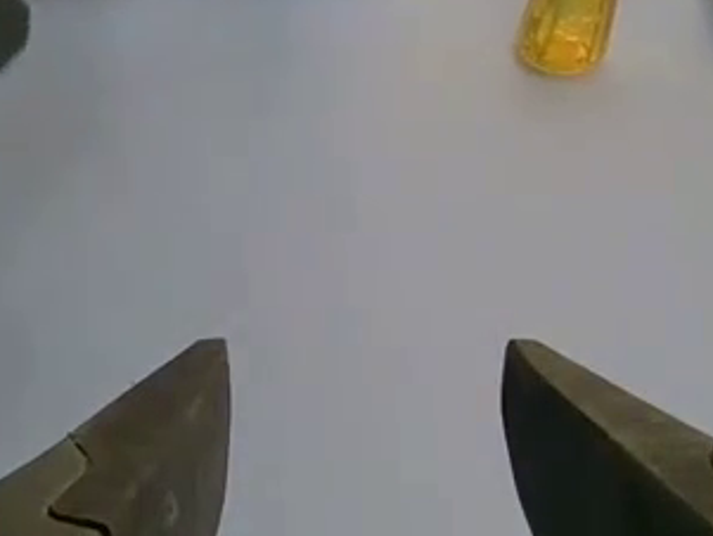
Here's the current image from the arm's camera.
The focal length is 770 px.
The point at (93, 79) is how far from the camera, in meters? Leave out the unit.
0.602
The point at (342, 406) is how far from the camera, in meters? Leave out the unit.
0.441
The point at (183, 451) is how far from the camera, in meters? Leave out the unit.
0.077
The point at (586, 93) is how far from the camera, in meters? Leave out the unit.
0.589
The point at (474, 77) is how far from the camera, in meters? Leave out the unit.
0.601
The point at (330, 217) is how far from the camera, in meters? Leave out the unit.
0.522
